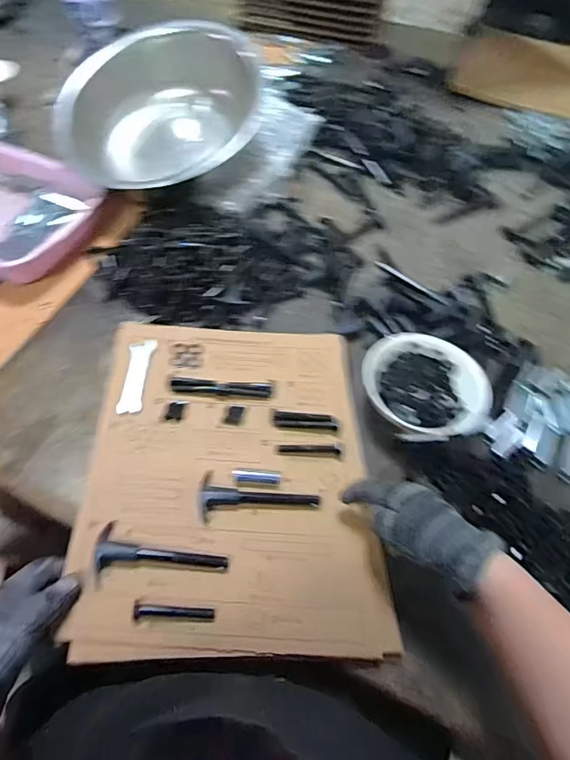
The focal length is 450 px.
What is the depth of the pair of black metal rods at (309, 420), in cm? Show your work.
Edges: (272, 419), (338, 423)
True size ~ 7.9 cm
Size in the image = sqrt((338 - 272)**2 + (423 - 419)**2) = 66 px
Depth = focal length * true size / size in the image = 450 * 7.9 / 66 = 53.9 cm
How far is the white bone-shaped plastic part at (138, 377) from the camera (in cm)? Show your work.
Edges: (144, 340), (126, 414)
True size ~ 9.5 cm
Size in the image = sqrt((144 - 126)**2 + (414 - 340)**2) = 76 px
Depth = focal length * true size / size in the image = 450 * 9.5 / 76 = 56.2 cm
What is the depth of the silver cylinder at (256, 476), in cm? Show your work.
Edges: (231, 476), (282, 479)
True size ~ 5.6 cm
Size in the image = sqrt((282 - 231)**2 + (479 - 476)**2) = 51 px
Depth = focal length * true size / size in the image = 450 * 5.6 / 51 = 49.4 cm
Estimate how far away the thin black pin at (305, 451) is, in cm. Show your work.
Edges: (277, 448), (341, 450)
True size ~ 7.4 cm
Size in the image = sqrt((341 - 277)**2 + (450 - 448)**2) = 64 px
Depth = focal length * true size / size in the image = 450 * 7.4 / 64 = 52.0 cm
